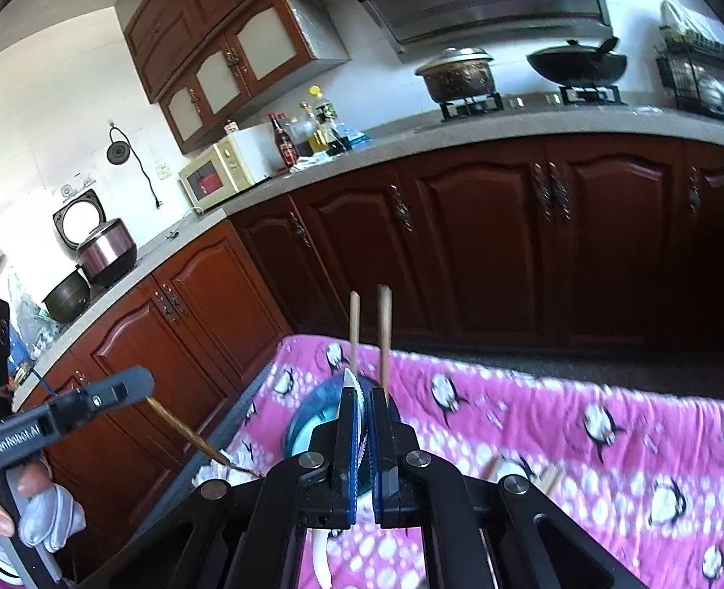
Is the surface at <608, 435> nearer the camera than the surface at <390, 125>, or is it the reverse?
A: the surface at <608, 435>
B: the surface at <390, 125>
A
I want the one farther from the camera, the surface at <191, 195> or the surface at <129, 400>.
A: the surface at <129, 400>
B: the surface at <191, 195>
B
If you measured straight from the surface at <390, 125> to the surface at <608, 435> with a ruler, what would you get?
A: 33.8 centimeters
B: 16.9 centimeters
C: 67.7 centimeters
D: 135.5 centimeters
D
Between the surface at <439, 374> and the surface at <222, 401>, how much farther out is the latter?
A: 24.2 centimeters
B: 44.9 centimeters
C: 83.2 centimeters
C
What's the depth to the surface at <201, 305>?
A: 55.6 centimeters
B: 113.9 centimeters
B
